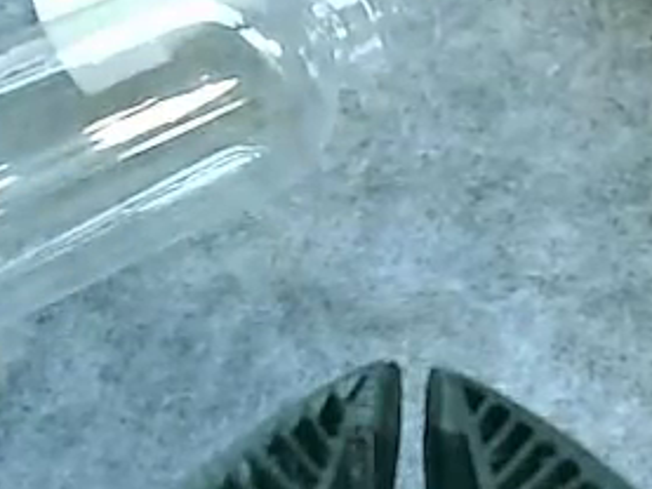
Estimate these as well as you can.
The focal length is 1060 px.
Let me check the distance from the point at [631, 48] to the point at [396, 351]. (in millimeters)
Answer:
80
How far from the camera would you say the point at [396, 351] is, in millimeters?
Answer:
183
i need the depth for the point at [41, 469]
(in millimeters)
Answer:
180
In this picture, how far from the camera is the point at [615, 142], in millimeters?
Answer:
198
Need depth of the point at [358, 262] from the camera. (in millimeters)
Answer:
192
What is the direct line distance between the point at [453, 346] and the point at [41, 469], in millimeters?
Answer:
69
